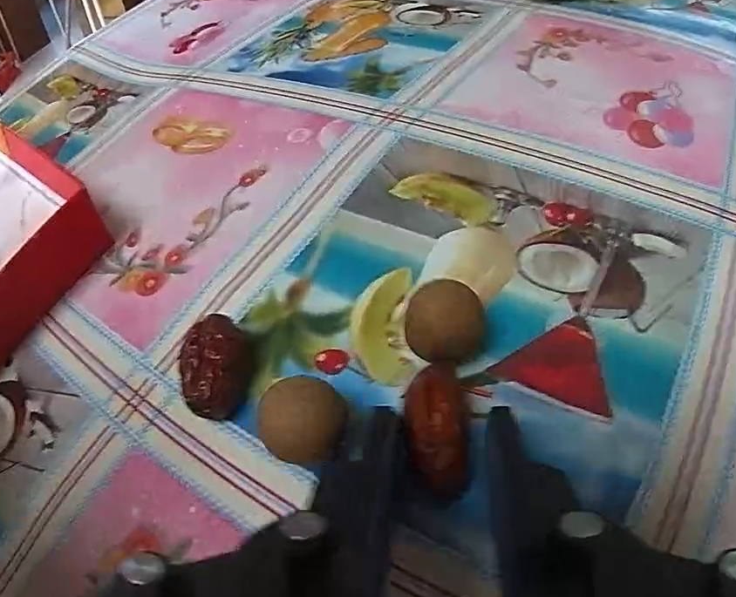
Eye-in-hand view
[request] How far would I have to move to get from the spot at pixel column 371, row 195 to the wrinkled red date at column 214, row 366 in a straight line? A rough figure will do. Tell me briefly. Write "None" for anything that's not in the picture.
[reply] Roughly 8 centimetres.
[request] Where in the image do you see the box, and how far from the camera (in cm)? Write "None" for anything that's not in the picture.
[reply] column 11, row 261, 16 centimetres
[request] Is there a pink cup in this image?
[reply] no
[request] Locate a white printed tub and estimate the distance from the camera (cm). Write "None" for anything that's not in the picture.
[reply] None
